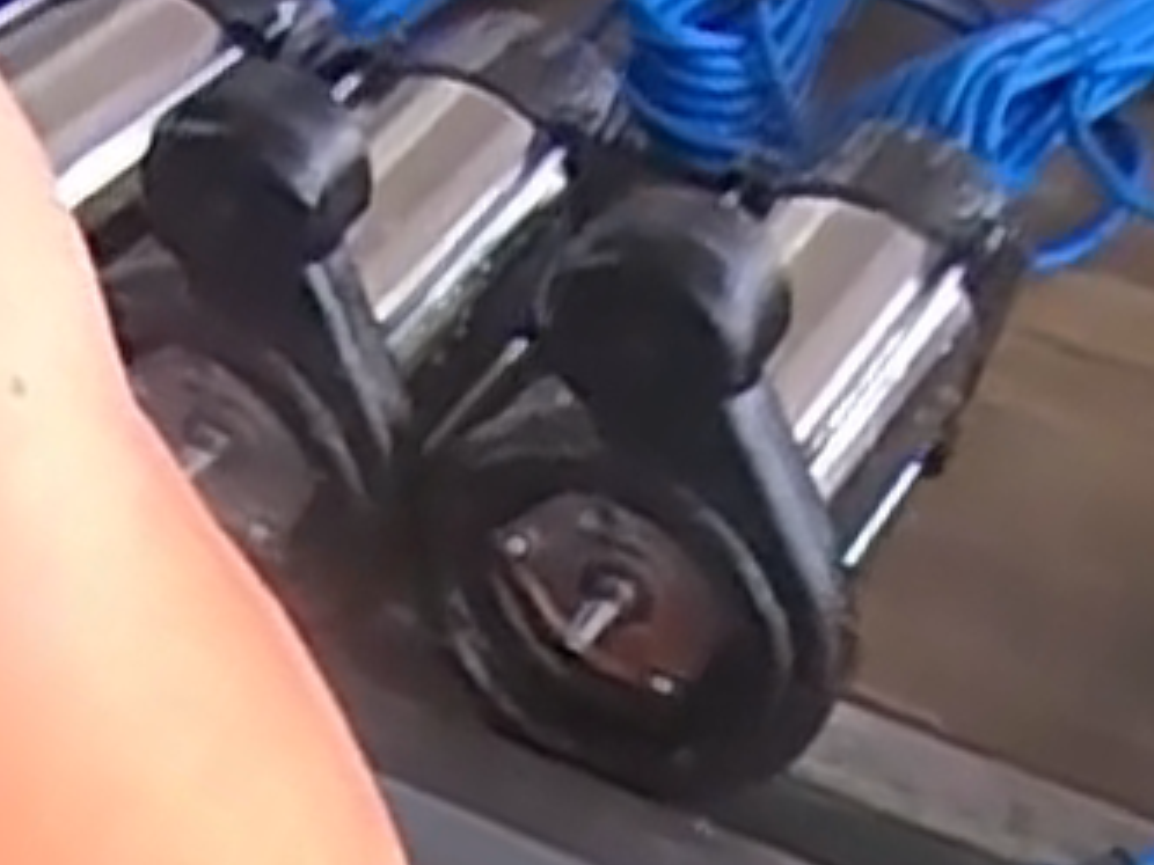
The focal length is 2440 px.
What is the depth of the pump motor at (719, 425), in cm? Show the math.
Endpoints: (886, 124), (597, 775)
Real span ≈ 20.3 cm
Apparent span = √((886 - 597)² + (775 - 124)²) = 712 px
Depth = focal length · real span / apparent span = 2440 · 20.3 / 712 = 69.6 cm
